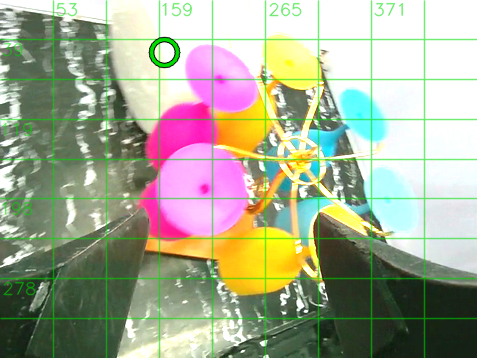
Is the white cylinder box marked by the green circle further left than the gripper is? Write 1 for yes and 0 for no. 1
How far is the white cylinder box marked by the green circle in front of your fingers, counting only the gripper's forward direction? It's 29.9 cm.
